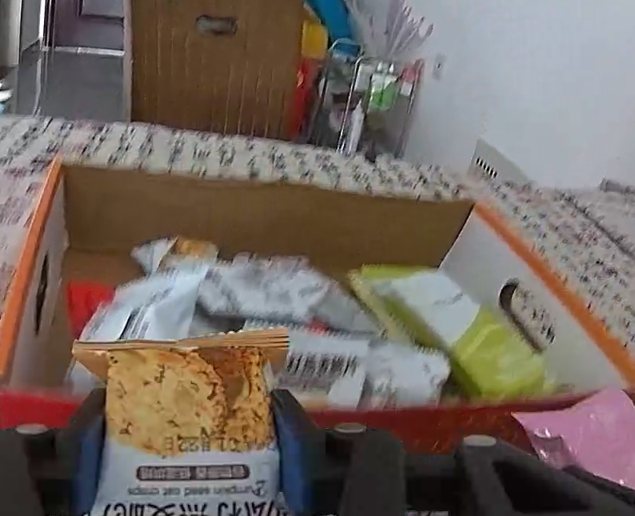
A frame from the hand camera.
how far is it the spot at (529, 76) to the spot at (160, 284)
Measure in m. approx. 1.5 m
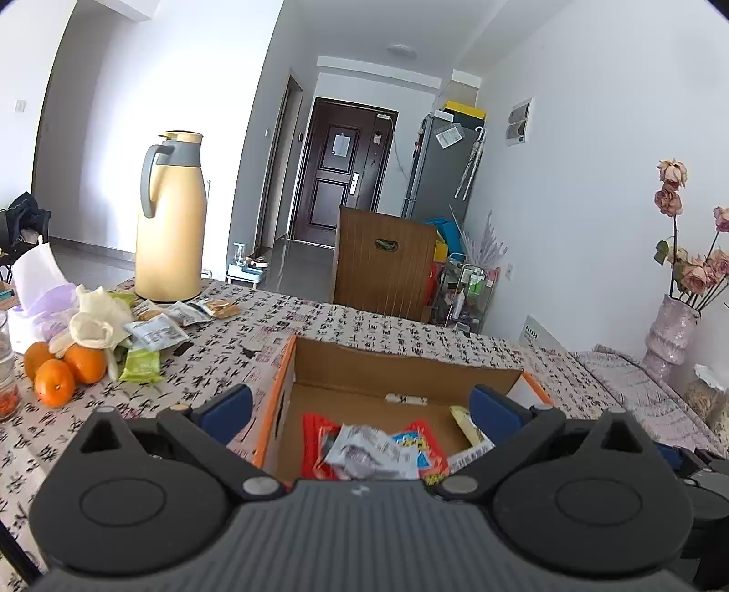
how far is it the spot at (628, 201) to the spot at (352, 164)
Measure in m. approx. 4.1 m
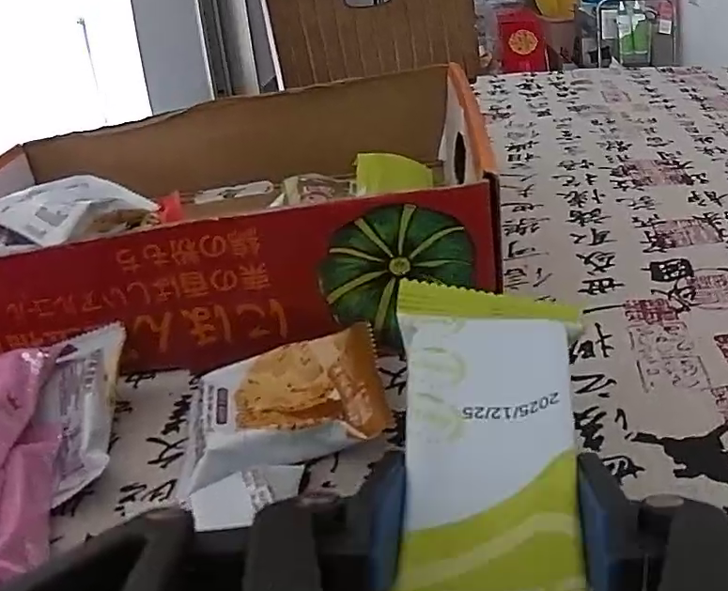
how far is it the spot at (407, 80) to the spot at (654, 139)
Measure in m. approx. 0.2 m
